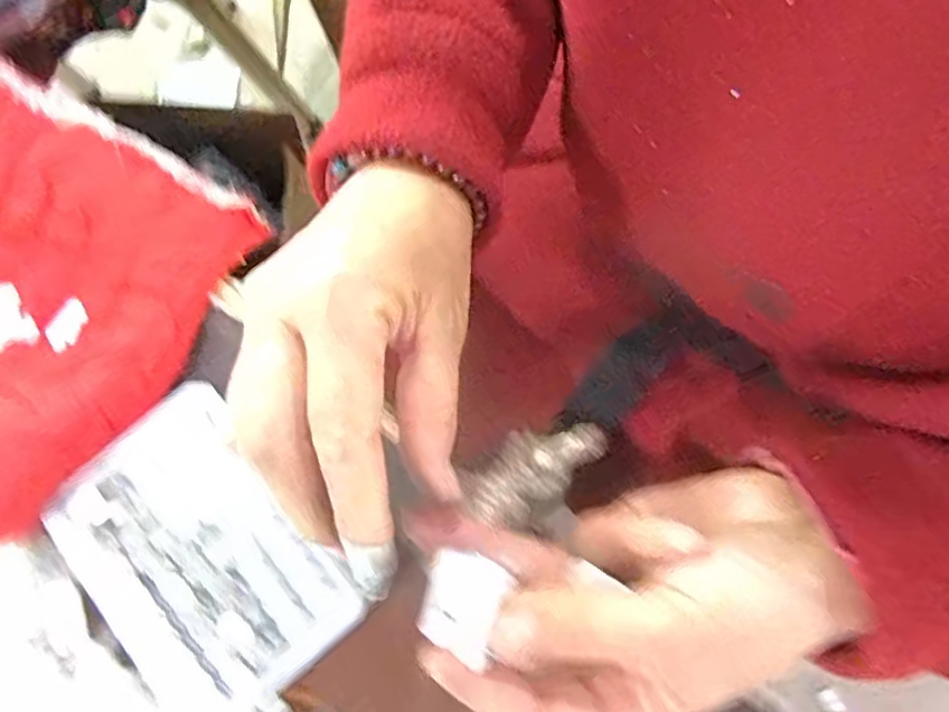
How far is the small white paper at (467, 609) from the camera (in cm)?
20.6
